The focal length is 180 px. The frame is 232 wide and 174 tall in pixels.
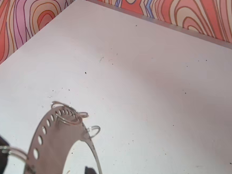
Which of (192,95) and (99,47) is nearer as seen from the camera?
(192,95)

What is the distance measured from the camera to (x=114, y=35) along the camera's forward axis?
0.62 metres

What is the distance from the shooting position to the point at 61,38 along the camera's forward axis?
639 mm

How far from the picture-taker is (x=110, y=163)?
41.0 centimetres

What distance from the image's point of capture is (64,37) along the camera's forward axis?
63.8cm

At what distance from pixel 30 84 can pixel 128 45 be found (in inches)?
13.23

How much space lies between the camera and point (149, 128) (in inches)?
17.78

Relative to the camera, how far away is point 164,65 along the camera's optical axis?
21.55 inches

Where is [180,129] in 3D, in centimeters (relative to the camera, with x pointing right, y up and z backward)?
(12.9, -8.5, -45.1)

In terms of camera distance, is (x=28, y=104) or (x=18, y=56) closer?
(x=28, y=104)

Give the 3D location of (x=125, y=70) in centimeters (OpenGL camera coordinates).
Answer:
(2.1, 4.6, -54.3)

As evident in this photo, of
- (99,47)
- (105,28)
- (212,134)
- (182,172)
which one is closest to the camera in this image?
(182,172)

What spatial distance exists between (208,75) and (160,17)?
0.808ft

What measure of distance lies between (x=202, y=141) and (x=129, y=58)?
10.22 inches

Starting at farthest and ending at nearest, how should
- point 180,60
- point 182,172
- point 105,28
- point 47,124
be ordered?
point 105,28 > point 180,60 > point 182,172 > point 47,124

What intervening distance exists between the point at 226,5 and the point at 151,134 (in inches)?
14.26

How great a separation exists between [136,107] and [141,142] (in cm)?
8.1

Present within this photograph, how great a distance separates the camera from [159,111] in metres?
0.47

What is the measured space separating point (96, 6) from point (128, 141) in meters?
0.52

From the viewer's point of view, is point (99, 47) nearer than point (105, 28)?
Yes

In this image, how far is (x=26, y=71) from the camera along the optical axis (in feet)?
1.83

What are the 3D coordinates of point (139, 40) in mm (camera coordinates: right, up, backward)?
(66, 136, -603)

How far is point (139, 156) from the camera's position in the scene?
1.376 ft
